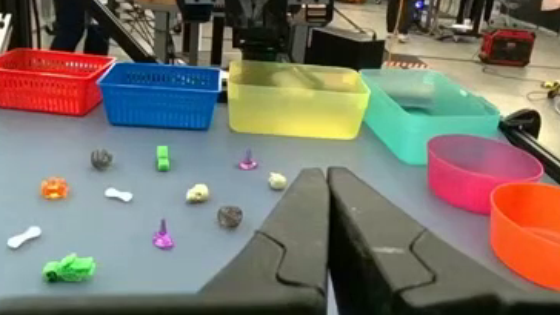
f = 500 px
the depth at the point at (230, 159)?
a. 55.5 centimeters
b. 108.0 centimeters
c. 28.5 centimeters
a. 55.5 centimeters
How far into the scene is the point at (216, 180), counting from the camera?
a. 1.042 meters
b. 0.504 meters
b. 0.504 meters
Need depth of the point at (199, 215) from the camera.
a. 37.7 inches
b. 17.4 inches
b. 17.4 inches
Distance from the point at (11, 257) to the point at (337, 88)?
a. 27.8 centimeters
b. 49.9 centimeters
b. 49.9 centimeters
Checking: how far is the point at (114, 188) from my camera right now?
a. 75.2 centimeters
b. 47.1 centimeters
b. 47.1 centimeters
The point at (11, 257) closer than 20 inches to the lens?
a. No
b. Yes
b. Yes
